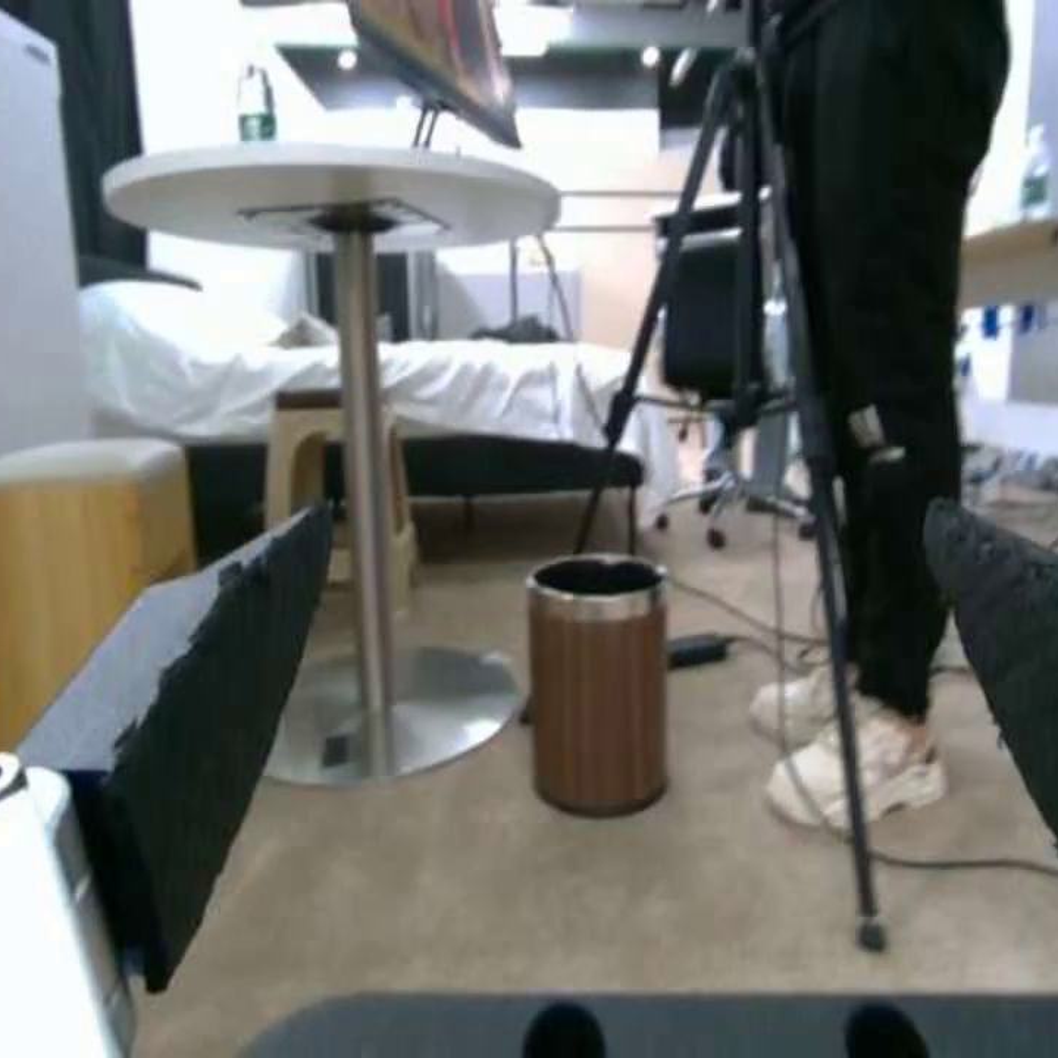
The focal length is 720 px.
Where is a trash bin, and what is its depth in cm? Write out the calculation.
Location: (595, 604)
Edges: (532, 686), (664, 685)
Apparent size = √((664 - 532)² + (686 - 685)²) = 132 px
True size ≈ 19.7 cm
Depth = focal length × true size / apparent size = 720 × 19.7 / 132 = 107.5 cm
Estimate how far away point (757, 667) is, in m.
1.568
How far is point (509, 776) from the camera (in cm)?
116.0
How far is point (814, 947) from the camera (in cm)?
82.1
